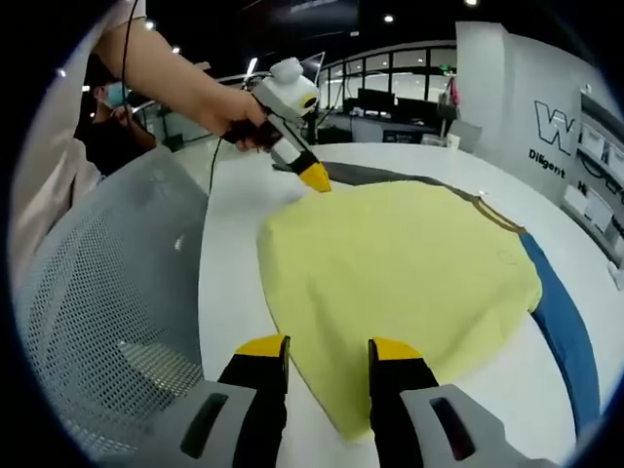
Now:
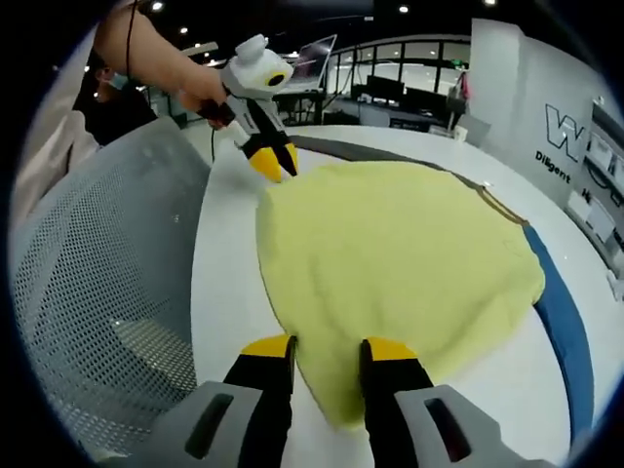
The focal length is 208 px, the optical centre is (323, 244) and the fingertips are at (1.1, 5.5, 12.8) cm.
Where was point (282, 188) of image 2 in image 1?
[281, 215]
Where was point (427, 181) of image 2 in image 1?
[423, 197]
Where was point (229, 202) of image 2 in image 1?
[231, 227]
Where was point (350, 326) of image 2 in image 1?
[351, 340]
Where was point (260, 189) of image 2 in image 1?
[260, 215]
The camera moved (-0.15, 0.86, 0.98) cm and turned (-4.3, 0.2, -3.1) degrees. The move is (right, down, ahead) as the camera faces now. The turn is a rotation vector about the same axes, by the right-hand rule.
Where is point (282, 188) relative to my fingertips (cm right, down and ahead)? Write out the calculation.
In image 1: (281, 215)
Lens distortion: small
Without the rotation = (281, 215) rotated by (4.3, -0.2, 3.1) degrees = (282, 197)
Shift in y = 197 - 188 = 9 px, too small to triangulate
Depth ~ 24.8 cm
Right of the camera ~ -5.1 cm
Down from the camera ~ -6.9 cm
From the fingertips = (right, down, depth) - fingertips = (-5.1, -6.9, 24.8) - (1.1, 5.5, 12.8) = (-6.2, -12.4, 12.0) cm
Is that point where the fingertips would close? no
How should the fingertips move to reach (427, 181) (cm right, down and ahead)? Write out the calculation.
In image 1: (423, 197)
Lens distortion: too large to triangulate
Depth ~ 28.4 cm
Right of the camera ~ 16.2 cm
Down from the camera ~ -9.7 cm
From the fingertips = (right, down, depth) - fingertips = (16.2, -9.7, 28.4) - (1.1, 5.5, 12.8) = (15.1, -15.2, 15.6) cm
Is that point where the fingertips would close? no
